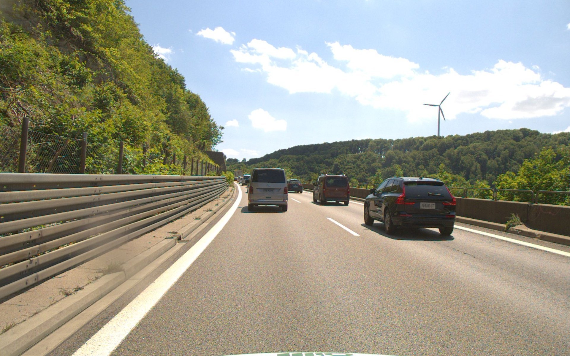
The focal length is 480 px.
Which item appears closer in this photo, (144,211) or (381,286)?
(381,286)

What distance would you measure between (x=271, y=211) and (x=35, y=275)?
1600cm

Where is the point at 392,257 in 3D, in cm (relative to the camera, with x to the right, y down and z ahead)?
(203, 156, 948)

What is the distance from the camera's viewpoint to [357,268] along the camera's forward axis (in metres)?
8.25

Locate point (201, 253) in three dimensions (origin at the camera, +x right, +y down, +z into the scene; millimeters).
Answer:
(-1797, 1516, 9738)

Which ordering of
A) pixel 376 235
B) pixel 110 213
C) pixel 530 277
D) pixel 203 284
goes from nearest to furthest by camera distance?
pixel 203 284 < pixel 530 277 < pixel 110 213 < pixel 376 235

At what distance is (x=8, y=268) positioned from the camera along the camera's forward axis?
519 centimetres

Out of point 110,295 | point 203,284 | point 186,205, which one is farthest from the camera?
point 186,205

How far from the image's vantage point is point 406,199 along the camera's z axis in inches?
504

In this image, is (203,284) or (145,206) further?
(145,206)

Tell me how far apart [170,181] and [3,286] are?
29.6 ft

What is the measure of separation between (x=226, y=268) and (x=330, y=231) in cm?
641

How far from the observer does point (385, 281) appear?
7270 millimetres

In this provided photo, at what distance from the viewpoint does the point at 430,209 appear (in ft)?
41.8

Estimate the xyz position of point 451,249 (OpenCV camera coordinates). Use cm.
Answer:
(367, 161, 1086)

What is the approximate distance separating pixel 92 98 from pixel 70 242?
15.4 metres

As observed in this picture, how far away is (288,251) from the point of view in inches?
405

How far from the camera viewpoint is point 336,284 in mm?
6977

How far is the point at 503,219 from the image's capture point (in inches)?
644

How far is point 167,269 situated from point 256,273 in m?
1.53

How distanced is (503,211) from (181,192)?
10909mm

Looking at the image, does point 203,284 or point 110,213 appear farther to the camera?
point 110,213

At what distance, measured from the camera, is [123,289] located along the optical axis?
6.51m
